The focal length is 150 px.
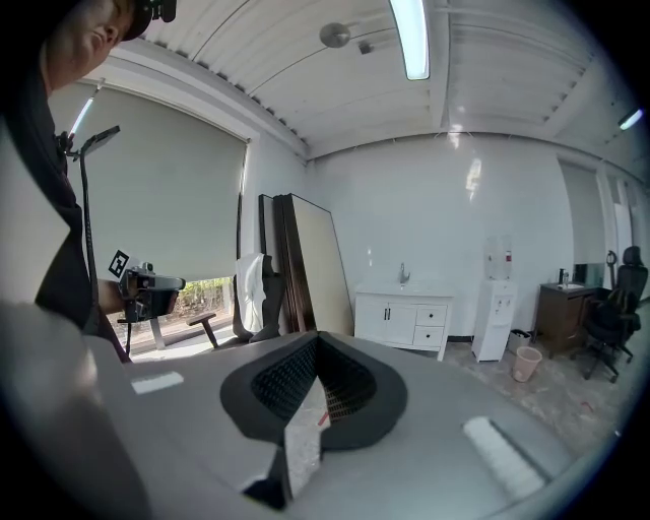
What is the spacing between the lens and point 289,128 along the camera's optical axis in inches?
72.23

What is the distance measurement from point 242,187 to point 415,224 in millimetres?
2190

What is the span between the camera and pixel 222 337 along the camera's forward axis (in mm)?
1265

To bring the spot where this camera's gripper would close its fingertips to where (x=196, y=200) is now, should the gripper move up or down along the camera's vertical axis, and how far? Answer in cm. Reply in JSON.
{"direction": "up", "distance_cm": 57.1}

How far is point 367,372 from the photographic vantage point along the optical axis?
6.1 centimetres

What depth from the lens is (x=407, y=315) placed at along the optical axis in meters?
1.402

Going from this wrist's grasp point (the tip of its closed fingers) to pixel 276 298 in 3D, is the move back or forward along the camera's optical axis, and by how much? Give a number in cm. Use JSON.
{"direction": "forward", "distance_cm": 104.0}

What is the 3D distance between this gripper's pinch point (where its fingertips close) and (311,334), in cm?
0.9

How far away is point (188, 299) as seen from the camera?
125.2 centimetres

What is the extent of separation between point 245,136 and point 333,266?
203.5 centimetres

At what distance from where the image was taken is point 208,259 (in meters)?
1.282

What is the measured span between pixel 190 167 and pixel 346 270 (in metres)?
2.244

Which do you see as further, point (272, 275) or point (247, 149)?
point (247, 149)

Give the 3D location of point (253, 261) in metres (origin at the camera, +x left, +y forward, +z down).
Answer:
(0.573, 1.213, 0.049)

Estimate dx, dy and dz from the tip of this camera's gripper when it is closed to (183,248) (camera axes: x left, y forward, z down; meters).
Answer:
(1.204, 0.962, -0.117)

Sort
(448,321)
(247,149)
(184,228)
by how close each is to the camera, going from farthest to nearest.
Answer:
(247,149) → (448,321) → (184,228)

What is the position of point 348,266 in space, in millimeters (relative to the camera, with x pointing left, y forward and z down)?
(-384, 2201, 159)

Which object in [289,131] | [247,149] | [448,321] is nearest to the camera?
[448,321]

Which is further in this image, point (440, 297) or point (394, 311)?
point (394, 311)

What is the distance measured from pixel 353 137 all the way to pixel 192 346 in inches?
125.59

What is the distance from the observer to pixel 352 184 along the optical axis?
7.070ft

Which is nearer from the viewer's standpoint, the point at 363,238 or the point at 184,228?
the point at 184,228

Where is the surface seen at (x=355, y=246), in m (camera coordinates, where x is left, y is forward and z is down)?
(-0.478, 2.150, -0.134)

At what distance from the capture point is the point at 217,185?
133.9 cm

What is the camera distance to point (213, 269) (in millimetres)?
1324

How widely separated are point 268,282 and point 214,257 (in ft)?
2.243

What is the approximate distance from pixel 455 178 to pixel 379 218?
3.879 ft
